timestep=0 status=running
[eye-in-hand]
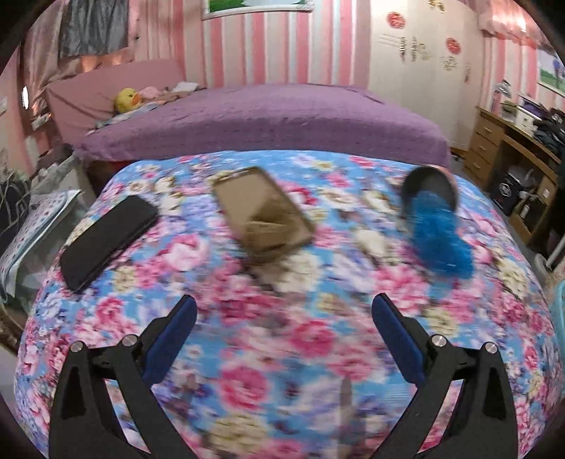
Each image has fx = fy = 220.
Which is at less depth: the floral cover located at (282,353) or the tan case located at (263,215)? the floral cover
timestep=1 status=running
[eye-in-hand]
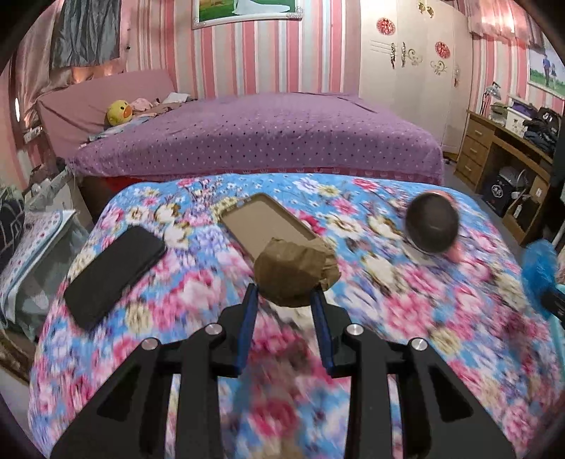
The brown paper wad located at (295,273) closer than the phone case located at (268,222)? yes
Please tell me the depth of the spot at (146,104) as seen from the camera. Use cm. 148.2 centimetres
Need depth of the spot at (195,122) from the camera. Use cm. 89.2 centimetres
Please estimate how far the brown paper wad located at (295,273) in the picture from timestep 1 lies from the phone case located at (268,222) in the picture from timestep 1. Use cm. 15.6 centimetres
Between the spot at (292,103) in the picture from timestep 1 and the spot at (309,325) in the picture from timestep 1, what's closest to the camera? the spot at (309,325) in the picture from timestep 1
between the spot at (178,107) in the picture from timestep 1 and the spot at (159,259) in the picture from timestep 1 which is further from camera the spot at (178,107) in the picture from timestep 1
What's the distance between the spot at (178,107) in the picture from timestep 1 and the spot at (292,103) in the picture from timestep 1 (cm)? 107.2 centimetres
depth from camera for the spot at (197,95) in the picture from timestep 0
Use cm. 144.8 centimetres
